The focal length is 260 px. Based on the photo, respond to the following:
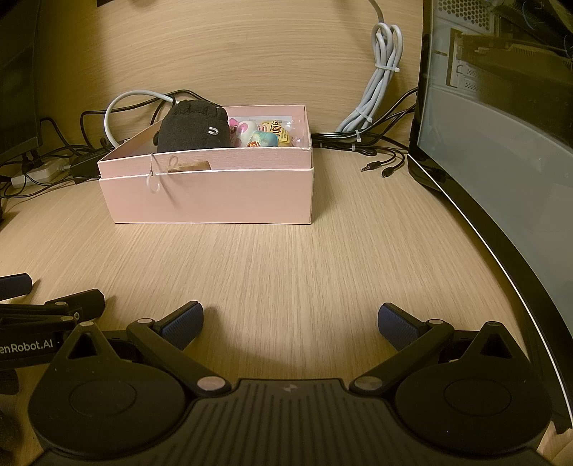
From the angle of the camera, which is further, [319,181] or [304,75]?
[304,75]

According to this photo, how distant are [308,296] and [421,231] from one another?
12.8cm

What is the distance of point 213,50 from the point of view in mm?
308

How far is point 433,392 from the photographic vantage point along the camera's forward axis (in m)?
0.049

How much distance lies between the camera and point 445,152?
0.236m

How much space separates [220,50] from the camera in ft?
1.012

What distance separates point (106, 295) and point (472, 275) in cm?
28.0

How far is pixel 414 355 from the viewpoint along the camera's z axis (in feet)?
0.213

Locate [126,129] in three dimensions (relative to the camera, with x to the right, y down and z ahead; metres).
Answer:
(-0.285, -0.199, 0.378)

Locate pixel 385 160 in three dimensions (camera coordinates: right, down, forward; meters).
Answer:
(0.136, -0.118, 0.352)

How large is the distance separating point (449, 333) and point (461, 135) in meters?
0.217

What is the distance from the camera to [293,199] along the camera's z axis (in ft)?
0.698

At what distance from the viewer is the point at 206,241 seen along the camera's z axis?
0.211m

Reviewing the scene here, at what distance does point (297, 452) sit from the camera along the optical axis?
0.037 m

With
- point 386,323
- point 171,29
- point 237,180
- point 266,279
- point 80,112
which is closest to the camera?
point 386,323

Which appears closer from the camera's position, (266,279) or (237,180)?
(266,279)

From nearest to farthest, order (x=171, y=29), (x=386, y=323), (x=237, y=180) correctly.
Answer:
(x=386, y=323) < (x=237, y=180) < (x=171, y=29)

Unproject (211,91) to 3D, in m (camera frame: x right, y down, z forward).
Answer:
(-0.117, -0.230, 0.349)

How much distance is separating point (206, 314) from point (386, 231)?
0.158 meters

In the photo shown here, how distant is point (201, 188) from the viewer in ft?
0.682

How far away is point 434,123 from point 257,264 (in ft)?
0.820

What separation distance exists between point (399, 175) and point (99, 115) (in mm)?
506

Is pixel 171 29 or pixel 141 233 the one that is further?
pixel 171 29
